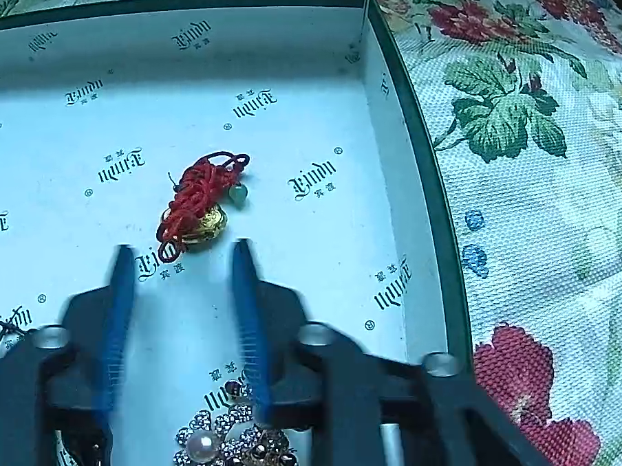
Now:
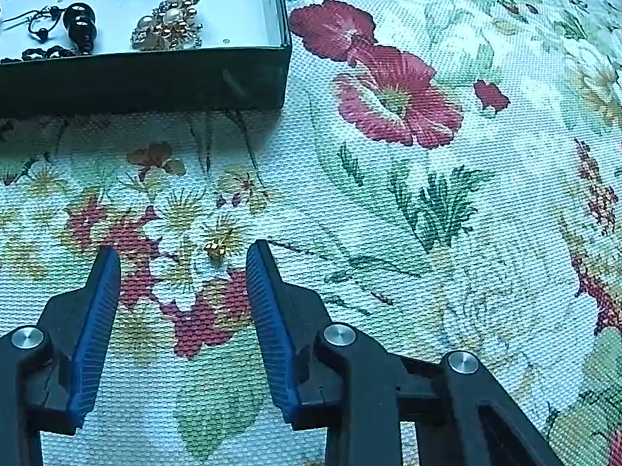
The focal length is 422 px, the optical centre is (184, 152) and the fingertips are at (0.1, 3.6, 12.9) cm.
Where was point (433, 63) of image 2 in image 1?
[602, 428]
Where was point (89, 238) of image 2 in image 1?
out of view
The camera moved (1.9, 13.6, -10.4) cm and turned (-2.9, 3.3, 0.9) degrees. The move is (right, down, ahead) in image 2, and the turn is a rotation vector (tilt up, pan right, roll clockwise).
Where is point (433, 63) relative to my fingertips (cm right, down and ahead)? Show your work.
In image 1: (602, 428)
Lens distortion: too large to triangulate
Estimated depth ≈ 18.1 cm
Right of the camera ≈ 12.4 cm
Down from the camera ≈ -4.4 cm
Offset = (right, down, depth) − fingertips = (12.4, -4.4, 18.1) − (0.1, 3.6, 12.9) = (12.3, -8.0, 5.2) cm
If I closed now, would that point be between the fingertips? no
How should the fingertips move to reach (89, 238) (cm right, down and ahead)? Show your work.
In image 1: out of view, so can't triangulate
Estimated depth ≈ 15.0 cm
Right of the camera ≈ -3.5 cm
Down from the camera ≈ 3.2 cm
Offset = (right, down, depth) − fingertips = (-3.5, 3.2, 15.0) − (0.1, 3.6, 12.9) = (-3.6, -0.4, 2.1) cm
If I closed now, would that point be between the fingertips? no
